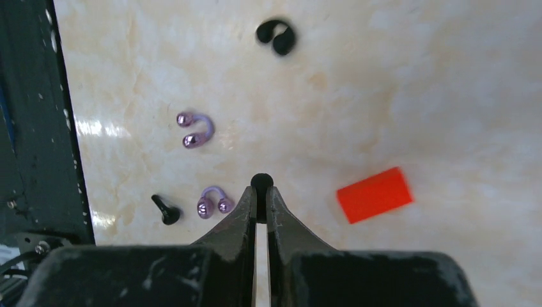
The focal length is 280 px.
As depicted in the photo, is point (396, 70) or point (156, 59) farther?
point (156, 59)

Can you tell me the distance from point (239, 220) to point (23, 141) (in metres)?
0.28

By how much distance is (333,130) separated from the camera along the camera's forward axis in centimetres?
20.5

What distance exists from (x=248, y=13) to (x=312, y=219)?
0.17 m

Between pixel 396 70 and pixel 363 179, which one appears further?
pixel 363 179

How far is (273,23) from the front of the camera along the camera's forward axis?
0.19 m

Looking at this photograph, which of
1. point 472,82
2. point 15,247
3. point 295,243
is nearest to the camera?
point 295,243

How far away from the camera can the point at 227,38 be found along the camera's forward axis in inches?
7.80

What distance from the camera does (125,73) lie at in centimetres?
22.1

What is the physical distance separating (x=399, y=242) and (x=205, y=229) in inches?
6.62

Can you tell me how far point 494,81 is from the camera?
0.18 m

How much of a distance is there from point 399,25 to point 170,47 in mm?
162

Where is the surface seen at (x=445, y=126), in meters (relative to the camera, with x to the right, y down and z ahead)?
(0.121, -0.020, 0.190)

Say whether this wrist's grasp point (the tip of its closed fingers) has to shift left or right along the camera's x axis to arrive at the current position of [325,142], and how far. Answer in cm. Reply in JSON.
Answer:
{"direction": "right", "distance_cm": 4.5}

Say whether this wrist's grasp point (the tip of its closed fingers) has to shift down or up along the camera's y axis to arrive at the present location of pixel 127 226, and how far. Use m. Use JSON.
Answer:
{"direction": "down", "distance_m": 0.050}

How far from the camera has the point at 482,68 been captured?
0.17m

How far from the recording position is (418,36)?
0.578 ft

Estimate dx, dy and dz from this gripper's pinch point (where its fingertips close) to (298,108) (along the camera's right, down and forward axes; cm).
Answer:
(2.4, -5.5, 5.6)

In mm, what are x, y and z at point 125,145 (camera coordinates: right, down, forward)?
(-128, -9, 242)

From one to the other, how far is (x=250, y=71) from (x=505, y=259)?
24.3 cm

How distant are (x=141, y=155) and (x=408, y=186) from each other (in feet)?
0.73

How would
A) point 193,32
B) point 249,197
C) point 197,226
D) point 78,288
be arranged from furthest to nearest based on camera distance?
point 197,226 > point 193,32 > point 249,197 > point 78,288

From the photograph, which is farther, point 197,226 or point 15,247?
point 15,247

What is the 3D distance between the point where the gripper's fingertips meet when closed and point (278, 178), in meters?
0.08

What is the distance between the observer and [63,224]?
282mm

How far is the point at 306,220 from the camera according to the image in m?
0.23

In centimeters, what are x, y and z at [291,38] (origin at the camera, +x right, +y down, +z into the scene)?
(1.3, -7.8, 18.4)
